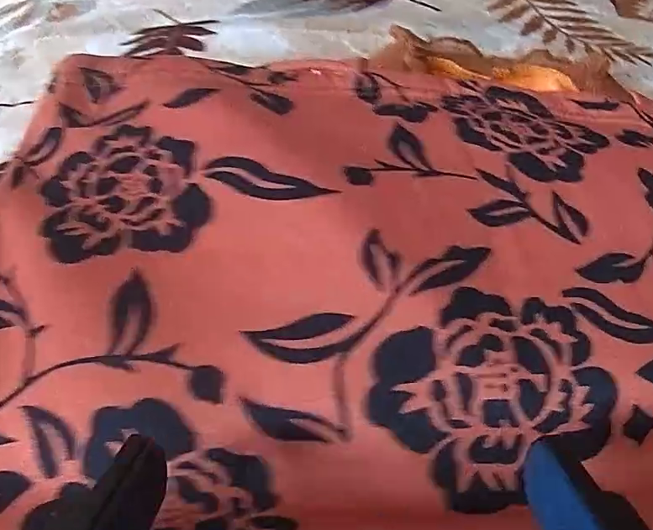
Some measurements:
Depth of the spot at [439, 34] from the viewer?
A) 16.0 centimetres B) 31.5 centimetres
B
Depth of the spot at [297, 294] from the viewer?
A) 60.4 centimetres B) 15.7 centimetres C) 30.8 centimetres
B
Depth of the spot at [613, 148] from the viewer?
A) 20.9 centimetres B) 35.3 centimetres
A
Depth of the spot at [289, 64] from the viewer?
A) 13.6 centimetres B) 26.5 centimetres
B
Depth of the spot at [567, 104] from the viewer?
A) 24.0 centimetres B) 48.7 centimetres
A
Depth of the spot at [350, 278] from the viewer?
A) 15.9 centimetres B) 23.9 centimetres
A
